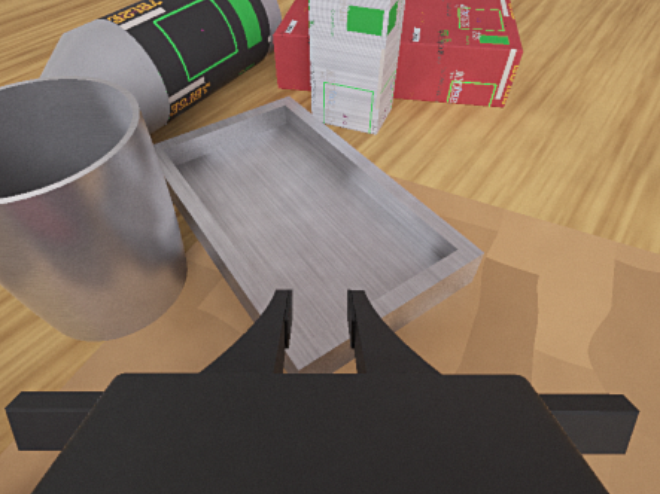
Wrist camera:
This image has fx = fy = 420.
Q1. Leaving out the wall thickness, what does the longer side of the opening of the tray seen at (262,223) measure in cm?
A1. 15

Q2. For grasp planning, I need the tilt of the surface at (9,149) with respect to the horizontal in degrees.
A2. 89

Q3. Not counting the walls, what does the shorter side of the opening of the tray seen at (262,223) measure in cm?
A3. 8

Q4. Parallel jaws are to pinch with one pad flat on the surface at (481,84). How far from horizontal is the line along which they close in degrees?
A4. 0

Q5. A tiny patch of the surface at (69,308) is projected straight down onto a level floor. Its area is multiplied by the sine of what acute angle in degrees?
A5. 4

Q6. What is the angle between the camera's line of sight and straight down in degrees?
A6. 41

